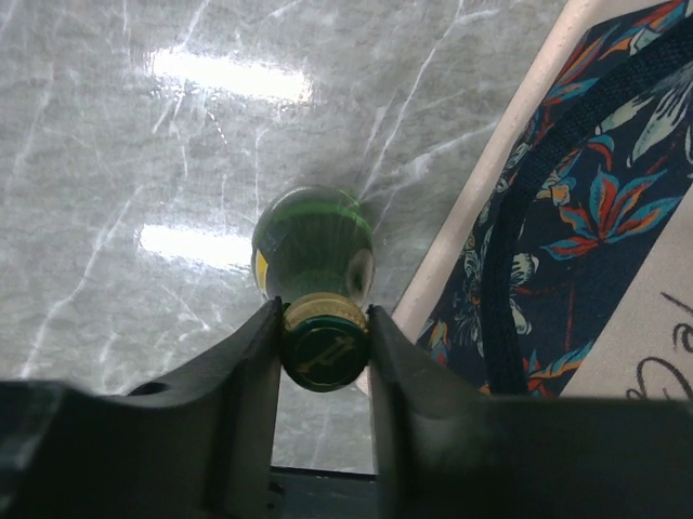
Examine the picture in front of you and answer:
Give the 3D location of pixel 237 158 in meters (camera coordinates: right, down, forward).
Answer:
(-0.072, -0.070, 0.283)

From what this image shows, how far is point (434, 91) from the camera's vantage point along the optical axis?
0.930 ft

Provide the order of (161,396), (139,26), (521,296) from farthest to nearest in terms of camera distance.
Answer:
(139,26)
(521,296)
(161,396)

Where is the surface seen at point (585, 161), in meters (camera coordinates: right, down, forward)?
(0.115, -0.048, 0.202)

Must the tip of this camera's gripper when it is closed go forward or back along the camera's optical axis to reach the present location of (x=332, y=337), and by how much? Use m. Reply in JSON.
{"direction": "back", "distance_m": 0.030}

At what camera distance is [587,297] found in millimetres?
173

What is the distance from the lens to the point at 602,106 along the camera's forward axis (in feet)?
0.54

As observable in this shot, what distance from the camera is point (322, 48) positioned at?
27.0cm

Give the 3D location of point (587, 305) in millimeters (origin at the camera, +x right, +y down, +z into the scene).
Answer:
(99, 18, 172)

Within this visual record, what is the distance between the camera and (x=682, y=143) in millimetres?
159

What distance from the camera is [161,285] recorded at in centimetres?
30.2

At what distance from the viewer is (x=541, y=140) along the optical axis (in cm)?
18.2

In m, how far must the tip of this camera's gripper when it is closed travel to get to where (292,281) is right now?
0.02

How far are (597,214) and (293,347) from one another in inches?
5.76

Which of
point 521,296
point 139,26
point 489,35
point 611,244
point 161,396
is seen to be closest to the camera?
point 161,396

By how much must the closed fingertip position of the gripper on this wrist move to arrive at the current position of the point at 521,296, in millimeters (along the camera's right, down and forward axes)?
(92, -1, 57)

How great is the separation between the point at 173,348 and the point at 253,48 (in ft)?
0.72

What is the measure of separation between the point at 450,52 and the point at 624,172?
0.15 m

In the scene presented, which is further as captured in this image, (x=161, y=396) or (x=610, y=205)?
(x=610, y=205)

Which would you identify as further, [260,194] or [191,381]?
[260,194]

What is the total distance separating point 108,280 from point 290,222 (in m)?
0.19

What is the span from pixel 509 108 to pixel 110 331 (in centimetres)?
32.5

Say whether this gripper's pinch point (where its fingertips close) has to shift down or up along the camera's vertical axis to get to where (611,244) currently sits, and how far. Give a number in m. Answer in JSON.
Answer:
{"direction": "up", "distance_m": 0.025}

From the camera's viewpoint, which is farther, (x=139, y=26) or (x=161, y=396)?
(x=139, y=26)

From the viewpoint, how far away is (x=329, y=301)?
125 mm

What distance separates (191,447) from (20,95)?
30.0 cm

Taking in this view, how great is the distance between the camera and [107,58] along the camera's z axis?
260 millimetres
